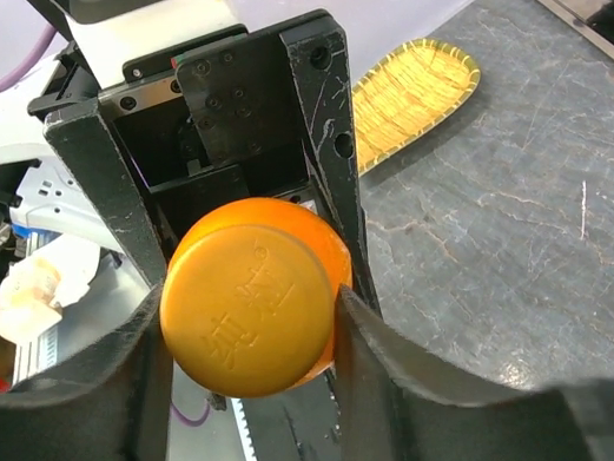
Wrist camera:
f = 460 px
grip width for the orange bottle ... 4.0cm.
